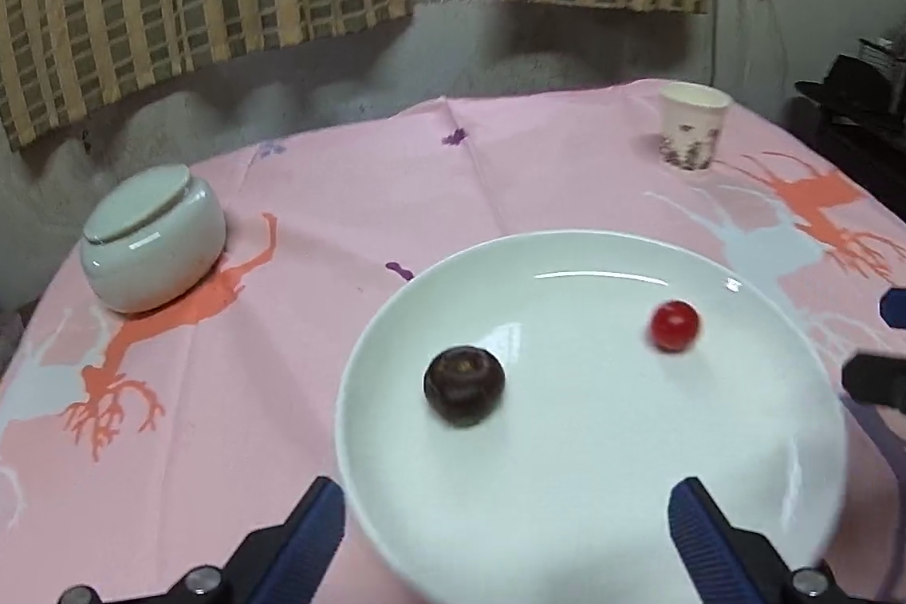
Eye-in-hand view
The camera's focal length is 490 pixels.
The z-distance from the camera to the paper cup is 39cm.
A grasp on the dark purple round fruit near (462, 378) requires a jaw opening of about 4cm.
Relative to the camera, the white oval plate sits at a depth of 21cm.
